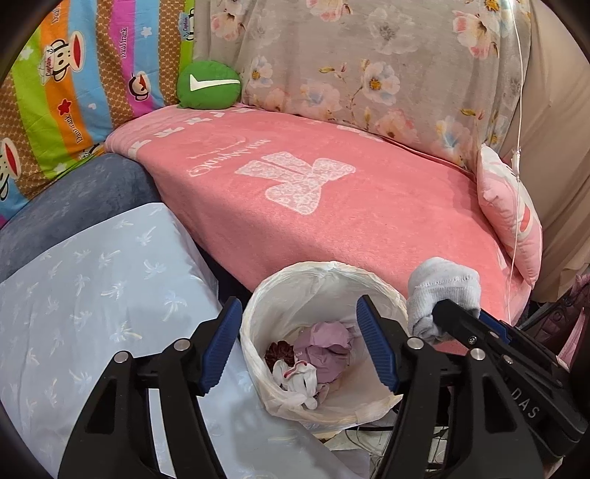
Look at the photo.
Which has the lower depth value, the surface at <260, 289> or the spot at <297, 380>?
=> The nearer one is the surface at <260, 289>.
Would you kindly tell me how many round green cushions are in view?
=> There is one round green cushion.
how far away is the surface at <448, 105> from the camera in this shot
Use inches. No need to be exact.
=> Close to 23 inches.
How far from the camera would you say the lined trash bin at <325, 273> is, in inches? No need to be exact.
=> 14 inches or so.
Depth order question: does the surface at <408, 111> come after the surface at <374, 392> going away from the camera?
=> yes
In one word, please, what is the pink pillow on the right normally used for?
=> Resting
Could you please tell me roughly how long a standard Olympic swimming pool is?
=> 50 metres
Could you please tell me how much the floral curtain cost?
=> Can't tell from the photo
